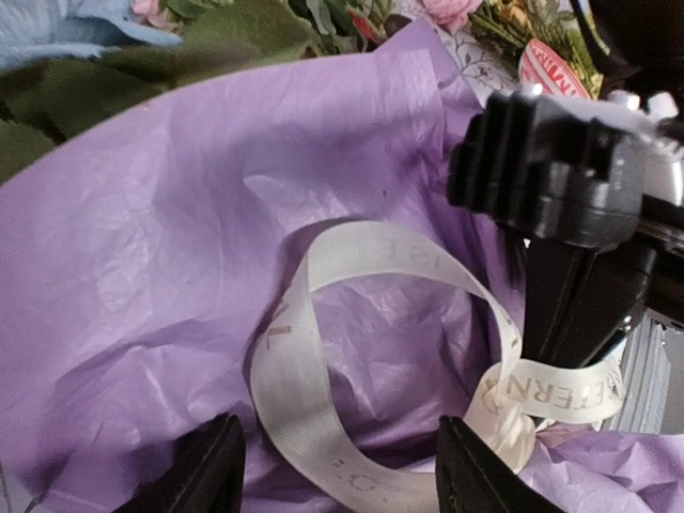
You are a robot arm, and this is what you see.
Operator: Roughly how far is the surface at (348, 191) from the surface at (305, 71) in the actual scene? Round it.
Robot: Around 4 centimetres.
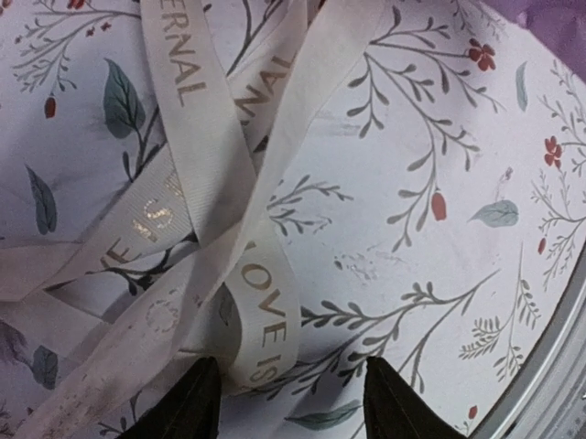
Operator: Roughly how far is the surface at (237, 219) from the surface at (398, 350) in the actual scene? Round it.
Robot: Around 8 centimetres.
